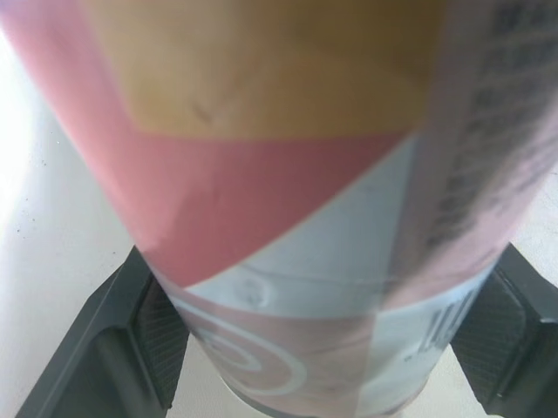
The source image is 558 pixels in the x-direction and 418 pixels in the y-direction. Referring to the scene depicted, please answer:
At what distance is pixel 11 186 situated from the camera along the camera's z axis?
5.00 inches

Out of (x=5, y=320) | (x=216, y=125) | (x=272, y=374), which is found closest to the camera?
(x=216, y=125)

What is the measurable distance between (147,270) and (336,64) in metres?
0.05

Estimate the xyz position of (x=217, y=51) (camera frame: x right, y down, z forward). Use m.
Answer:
(-0.007, -0.017, 0.036)

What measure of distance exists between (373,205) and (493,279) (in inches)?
1.38

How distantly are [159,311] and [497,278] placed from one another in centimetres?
6.3

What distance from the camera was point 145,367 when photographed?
0.06 m

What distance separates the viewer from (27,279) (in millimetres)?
112

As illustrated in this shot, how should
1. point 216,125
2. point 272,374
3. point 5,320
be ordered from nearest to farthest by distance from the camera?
point 216,125 < point 272,374 < point 5,320

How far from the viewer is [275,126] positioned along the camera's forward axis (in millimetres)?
39

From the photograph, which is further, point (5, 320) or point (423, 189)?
point (5, 320)

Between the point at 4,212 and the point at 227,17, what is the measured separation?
0.13 metres

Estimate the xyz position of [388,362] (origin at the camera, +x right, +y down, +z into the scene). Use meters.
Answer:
(0.019, 0.027, 0.060)

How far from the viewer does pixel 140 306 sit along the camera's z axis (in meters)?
0.06

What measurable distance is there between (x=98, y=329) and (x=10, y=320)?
0.08 metres

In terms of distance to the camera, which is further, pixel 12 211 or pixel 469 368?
pixel 12 211

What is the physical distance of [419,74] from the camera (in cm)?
3.7

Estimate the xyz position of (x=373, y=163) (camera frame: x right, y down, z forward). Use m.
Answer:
(0.011, -0.006, 0.042)

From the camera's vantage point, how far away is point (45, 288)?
0.11m

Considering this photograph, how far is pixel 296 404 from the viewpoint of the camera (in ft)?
0.22

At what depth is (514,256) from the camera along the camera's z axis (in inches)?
2.57

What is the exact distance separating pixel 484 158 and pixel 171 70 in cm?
4.1

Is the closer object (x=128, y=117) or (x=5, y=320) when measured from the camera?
(x=128, y=117)
